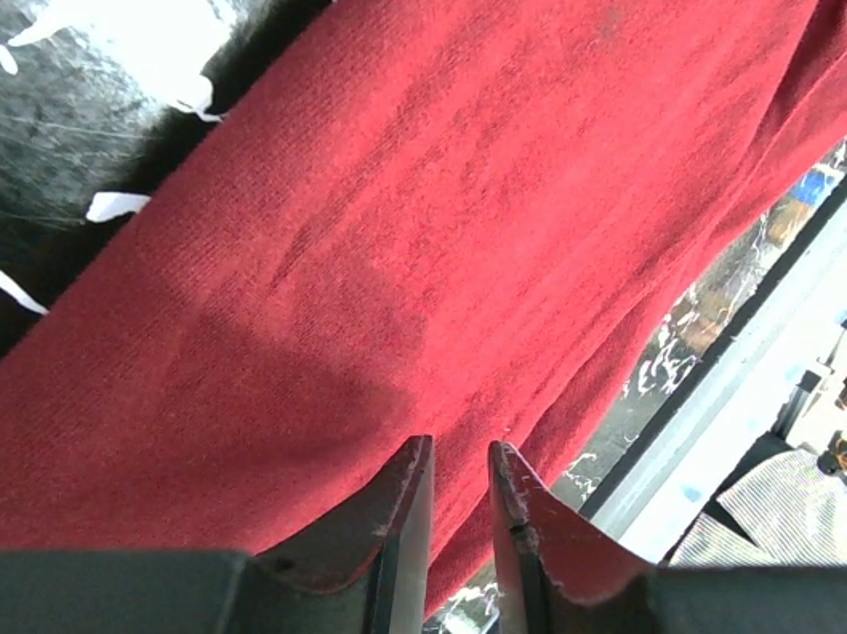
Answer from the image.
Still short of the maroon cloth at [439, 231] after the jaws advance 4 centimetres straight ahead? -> no
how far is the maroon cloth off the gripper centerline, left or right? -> 0.4 centimetres to the left to line up with the maroon cloth.
